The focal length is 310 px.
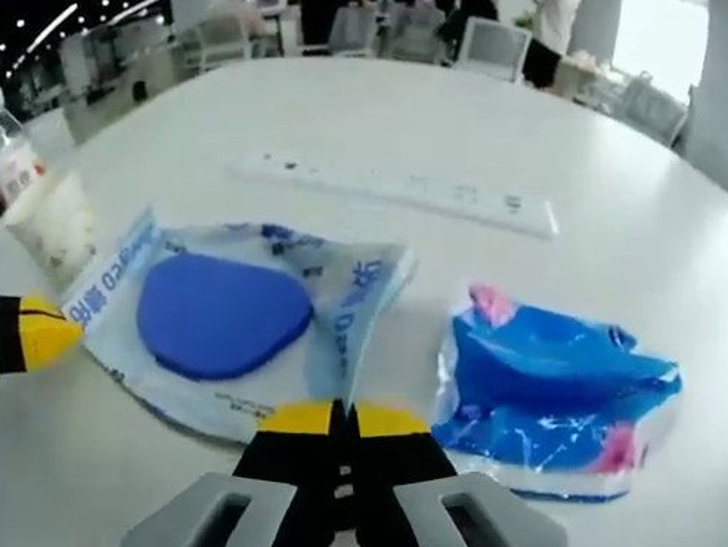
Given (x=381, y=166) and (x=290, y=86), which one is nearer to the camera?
(x=381, y=166)

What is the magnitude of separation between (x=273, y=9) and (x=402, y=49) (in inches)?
52.58

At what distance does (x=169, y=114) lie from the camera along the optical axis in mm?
406

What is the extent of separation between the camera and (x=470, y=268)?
0.622 ft

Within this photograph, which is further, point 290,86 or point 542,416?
point 290,86

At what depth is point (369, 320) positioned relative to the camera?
0.407 ft

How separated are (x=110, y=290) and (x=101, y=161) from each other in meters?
0.310

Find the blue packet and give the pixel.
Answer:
(551, 386)

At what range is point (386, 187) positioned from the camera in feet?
0.803

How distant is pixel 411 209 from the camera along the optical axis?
0.226 m

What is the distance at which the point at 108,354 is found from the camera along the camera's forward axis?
0.426 ft

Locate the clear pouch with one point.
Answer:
[228,323]

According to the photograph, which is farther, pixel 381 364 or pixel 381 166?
pixel 381 166

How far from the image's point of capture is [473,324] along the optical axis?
11.5cm

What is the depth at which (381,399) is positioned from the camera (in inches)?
5.30

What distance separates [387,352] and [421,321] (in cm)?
2.6

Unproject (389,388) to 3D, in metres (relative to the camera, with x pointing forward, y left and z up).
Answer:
(0.138, -0.012, -0.053)

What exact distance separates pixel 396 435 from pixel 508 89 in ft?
2.267

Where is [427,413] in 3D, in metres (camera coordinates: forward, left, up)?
(0.130, -0.029, -0.063)
